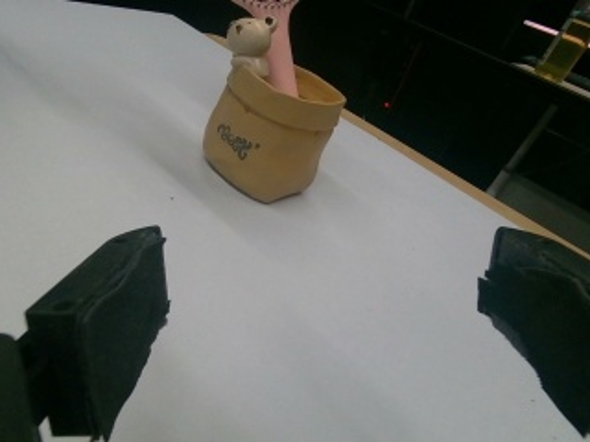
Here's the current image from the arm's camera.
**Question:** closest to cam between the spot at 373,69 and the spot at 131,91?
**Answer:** spot at 131,91

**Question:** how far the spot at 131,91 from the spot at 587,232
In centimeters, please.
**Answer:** 165.7

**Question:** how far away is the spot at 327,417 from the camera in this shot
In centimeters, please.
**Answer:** 16.2

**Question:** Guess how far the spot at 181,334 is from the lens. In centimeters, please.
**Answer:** 17.0

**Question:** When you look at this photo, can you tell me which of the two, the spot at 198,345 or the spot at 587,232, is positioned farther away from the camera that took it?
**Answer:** spot at 587,232

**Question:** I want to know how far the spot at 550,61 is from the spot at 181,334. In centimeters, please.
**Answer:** 125.9

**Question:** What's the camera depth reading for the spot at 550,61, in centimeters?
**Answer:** 107.5

